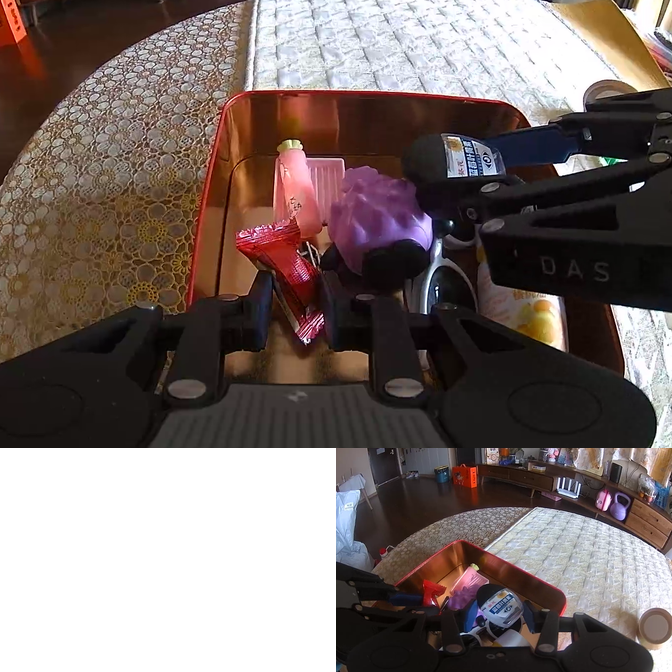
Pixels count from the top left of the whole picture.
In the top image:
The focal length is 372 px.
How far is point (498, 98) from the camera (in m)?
0.30
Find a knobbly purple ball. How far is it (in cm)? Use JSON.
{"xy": [380, 218], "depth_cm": 16.0}
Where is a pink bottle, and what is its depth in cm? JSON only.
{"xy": [297, 188], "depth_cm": 20.1}
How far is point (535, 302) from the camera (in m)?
0.13
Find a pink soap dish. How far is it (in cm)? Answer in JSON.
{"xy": [327, 179], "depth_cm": 21.4}
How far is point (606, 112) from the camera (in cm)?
12.0
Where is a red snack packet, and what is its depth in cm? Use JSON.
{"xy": [295, 275], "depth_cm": 15.1}
